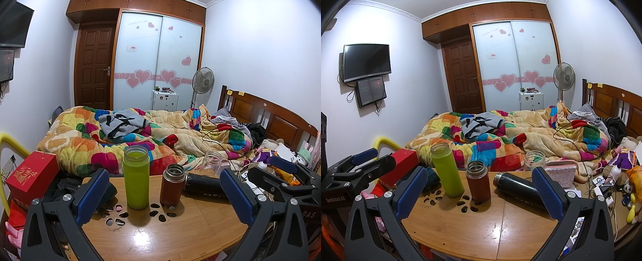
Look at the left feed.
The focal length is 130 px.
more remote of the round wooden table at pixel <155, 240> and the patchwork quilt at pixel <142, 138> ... The patchwork quilt
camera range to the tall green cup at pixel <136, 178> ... 28.5 centimeters
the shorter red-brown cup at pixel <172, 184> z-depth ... 31.4 centimeters
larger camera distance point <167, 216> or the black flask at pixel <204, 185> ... The black flask at pixel <204, 185>
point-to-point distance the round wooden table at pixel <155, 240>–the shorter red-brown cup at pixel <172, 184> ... 15.7 centimeters
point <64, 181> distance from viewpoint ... 50.3 centimeters
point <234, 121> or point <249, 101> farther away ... Point <249, 101>
